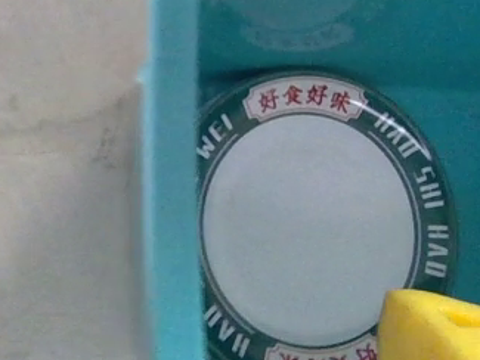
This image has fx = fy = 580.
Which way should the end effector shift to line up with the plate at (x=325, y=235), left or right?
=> Right, that's it.
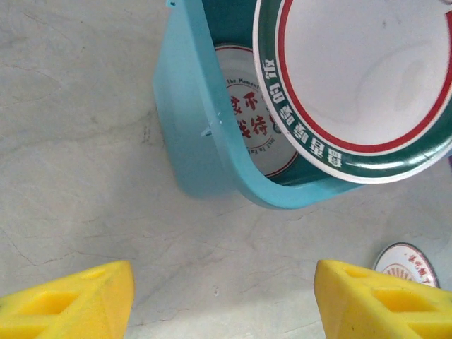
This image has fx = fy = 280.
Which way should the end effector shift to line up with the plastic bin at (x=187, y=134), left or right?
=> Left, that's it.
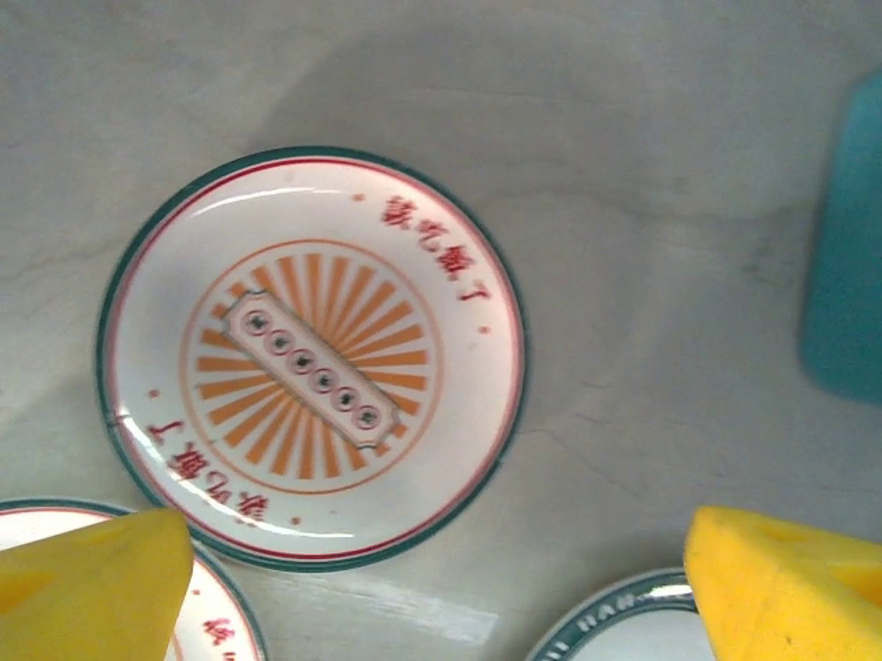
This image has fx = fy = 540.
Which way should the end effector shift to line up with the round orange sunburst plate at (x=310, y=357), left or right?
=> Left, that's it.
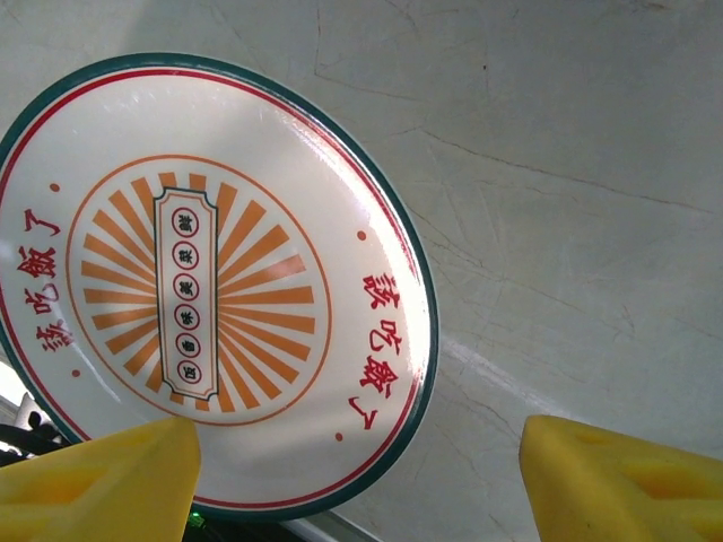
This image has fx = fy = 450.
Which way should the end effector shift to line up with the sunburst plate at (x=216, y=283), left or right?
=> Left, that's it.
